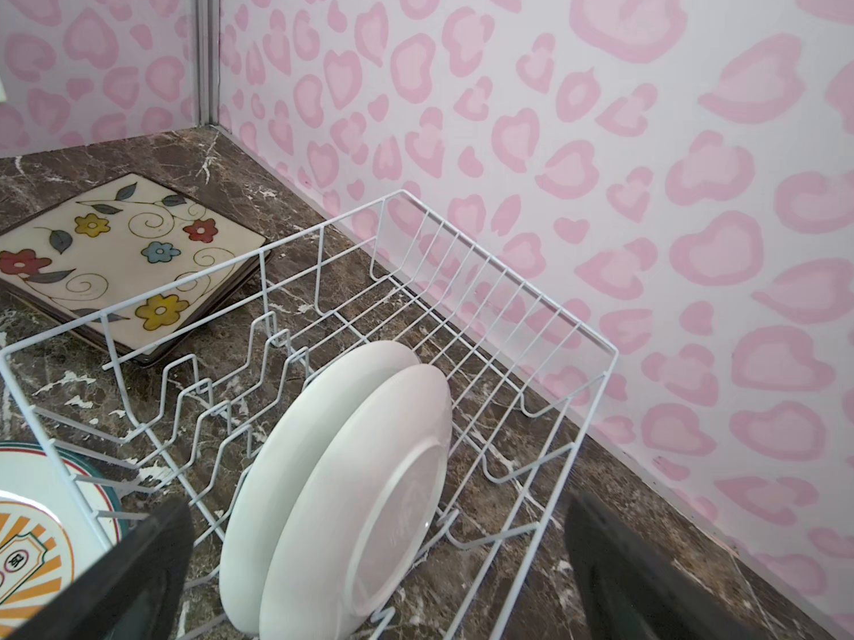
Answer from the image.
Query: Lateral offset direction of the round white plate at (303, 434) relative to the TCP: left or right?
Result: left
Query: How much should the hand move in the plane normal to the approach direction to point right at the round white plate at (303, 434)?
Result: 0.041 metres to the left and 0.066 metres down
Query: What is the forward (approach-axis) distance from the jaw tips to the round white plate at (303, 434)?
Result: 0.092 metres
